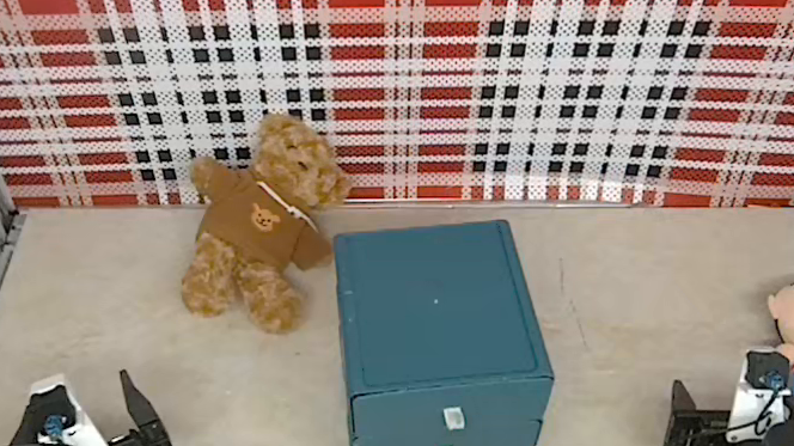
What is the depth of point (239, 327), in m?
1.107
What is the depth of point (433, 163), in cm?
125.4
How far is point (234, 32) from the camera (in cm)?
106.9
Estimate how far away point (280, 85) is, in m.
1.141
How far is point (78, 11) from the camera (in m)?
1.045
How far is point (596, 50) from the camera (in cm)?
110.2
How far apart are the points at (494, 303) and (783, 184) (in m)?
0.635
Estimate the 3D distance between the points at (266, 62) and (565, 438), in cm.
58.8
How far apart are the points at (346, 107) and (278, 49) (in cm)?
12.7
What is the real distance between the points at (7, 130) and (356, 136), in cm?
47.2
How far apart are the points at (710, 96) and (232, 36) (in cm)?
62.8
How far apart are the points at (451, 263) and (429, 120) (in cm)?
37.2
